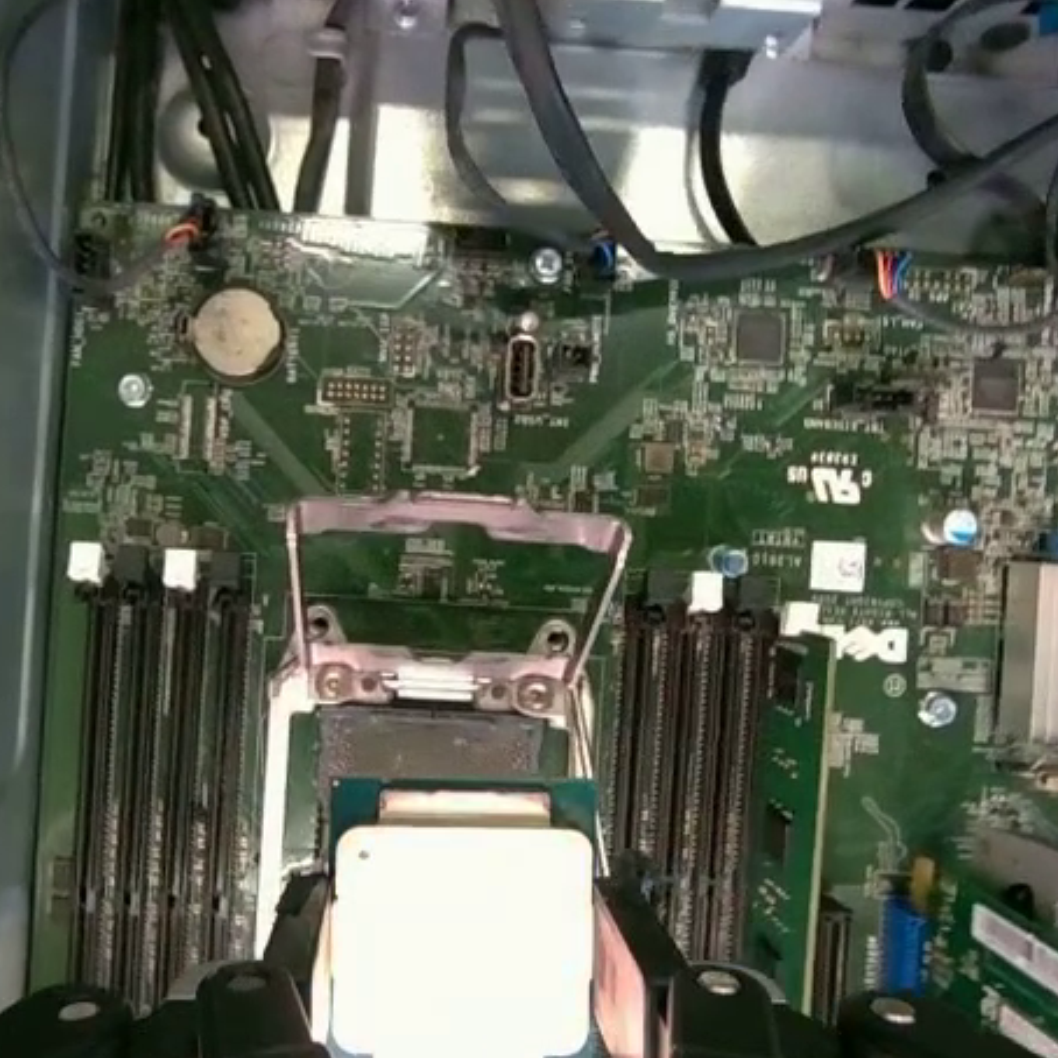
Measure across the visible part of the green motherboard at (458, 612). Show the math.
True span ≈ 22.5 cm
Opposite edges: (54, 607), (1003, 620)
Apparent span = √((1003 - 54)² + (620 - 607)²) = 949 px
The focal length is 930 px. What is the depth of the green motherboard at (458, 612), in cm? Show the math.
Depth = focal length × true span / apparent span = 930 × 22.5 / 949 = 22.0 cm
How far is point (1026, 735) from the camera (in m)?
0.21
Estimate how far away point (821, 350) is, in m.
0.22
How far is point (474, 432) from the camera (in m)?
0.22
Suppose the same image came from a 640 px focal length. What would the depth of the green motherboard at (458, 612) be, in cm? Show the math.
Depth = focal length × true span / apparent span = 640 × 22.5 / 949 = 15.2 cm
